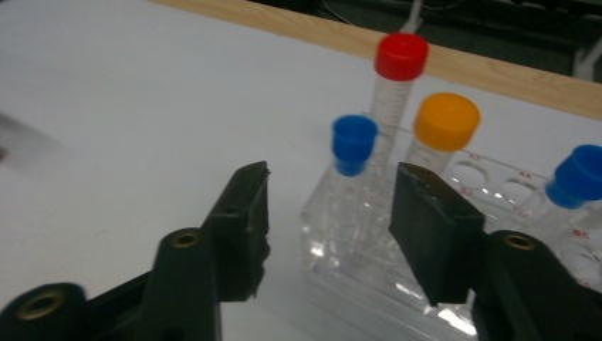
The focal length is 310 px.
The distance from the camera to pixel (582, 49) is 1358 mm.
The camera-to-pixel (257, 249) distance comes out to 83 mm.
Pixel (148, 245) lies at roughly 209 mm from the camera.
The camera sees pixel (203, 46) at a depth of 356 mm.
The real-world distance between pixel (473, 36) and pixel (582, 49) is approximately 444 mm.
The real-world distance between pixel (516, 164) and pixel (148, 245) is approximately 284 mm.
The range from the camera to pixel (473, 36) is 1481 mm.
